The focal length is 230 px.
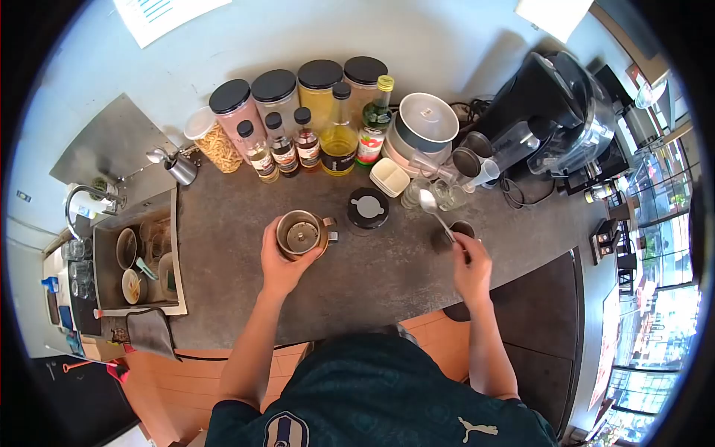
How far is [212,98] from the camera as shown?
1.084 ft

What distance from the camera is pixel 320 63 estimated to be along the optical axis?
36.4 cm

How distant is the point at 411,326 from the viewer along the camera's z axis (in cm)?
133.8

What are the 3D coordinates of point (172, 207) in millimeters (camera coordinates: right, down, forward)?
(-530, -71, 497)

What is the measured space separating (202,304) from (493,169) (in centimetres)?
82.8

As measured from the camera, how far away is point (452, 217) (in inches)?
22.13

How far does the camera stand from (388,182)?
0.54m

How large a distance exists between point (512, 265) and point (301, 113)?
27.31 inches

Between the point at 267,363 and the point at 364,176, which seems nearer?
the point at 267,363

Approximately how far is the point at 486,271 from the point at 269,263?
0.38 m

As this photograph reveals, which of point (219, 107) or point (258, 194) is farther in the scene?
point (258, 194)

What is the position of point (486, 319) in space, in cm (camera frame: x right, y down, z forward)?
(22.6, 15.1, 33.3)

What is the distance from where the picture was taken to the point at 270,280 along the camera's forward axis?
38.2 cm

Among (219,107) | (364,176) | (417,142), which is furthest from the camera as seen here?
(364,176)

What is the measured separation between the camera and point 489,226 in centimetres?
59.0

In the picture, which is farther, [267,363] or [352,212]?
[352,212]

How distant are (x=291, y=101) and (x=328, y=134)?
0.11 meters

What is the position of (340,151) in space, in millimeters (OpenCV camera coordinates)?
(-42, -207, 555)

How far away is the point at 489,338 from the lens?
1.073 feet

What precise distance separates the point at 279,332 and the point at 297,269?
21.5cm

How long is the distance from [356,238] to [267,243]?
23.3cm

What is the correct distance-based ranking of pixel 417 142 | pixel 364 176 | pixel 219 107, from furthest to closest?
pixel 364 176
pixel 417 142
pixel 219 107

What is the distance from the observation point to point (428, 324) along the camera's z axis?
1.36 m
